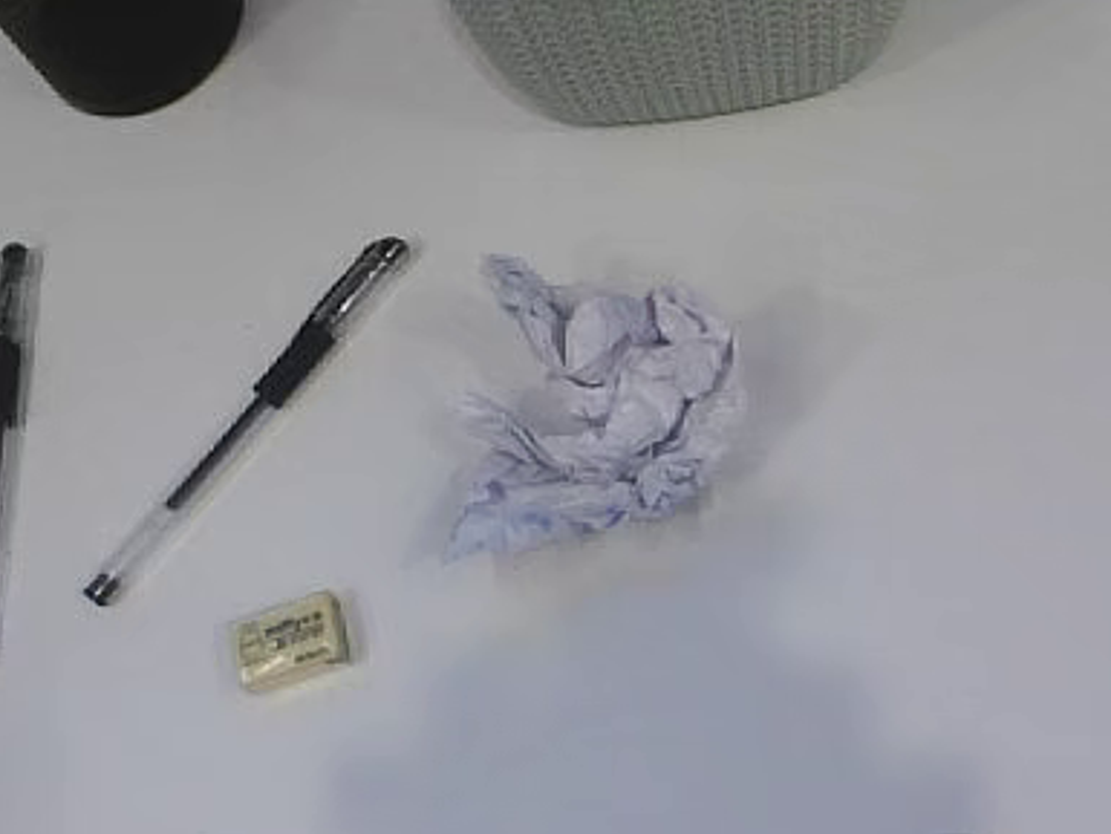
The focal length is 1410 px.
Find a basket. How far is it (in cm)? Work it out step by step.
Location: (766, 30)
Edges: (474, 37), (884, 37)
Apparent span = 884 - 474 = 410 px
Physical span: about 12.4 cm
Distance from the camera = focal length * physical span / apparent span = 1410 * 12.4 / 410 = 42.6 cm
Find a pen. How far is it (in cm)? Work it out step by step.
Location: (382, 261)
Edges: (96, 602), (396, 239)
Apparent span = sqrt((396 - 96)^2 + (602 - 239)^2) = 471 px
Physical span: about 14.9 cm
Distance from the camera = focal length * physical span / apparent span = 1410 * 14.9 / 471 = 44.6 cm
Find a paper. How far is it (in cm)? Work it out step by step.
Location: (624, 428)
Edges: (464, 404), (729, 446)
Apparent span = sqrt((729 - 464)^2 + (446 - 404)^2) = 268 px
Physical span: about 8.0 cm
Distance from the camera = focal length * physical span / apparent span = 1410 * 8.0 / 268 = 42.1 cm
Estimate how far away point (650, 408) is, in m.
0.40
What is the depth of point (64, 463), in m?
0.47
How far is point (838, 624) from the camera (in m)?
0.39
